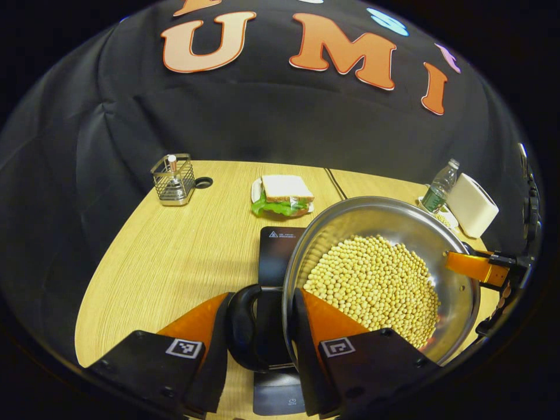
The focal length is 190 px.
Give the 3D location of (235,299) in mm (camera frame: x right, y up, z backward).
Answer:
(-31, -75, -120)

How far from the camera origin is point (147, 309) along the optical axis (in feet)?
0.607

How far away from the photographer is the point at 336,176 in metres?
0.582

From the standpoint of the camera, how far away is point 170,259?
0.267 m

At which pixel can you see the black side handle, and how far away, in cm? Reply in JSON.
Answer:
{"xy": [241, 332], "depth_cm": 9.0}

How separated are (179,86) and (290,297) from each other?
65.4 cm

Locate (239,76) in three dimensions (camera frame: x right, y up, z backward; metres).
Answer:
(-0.098, 0.433, -0.390)

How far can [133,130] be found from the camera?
43.1 cm

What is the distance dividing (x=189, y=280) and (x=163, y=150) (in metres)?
0.576

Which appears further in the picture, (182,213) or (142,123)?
(142,123)

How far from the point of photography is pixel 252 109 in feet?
1.556

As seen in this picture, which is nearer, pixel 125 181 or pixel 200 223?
pixel 200 223

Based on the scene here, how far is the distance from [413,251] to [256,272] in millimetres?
255

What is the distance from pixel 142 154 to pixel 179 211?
380 mm

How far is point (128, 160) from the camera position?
1.523 ft

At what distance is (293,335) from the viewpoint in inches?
3.55

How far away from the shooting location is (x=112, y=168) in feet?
1.362

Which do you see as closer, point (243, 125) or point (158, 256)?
point (158, 256)
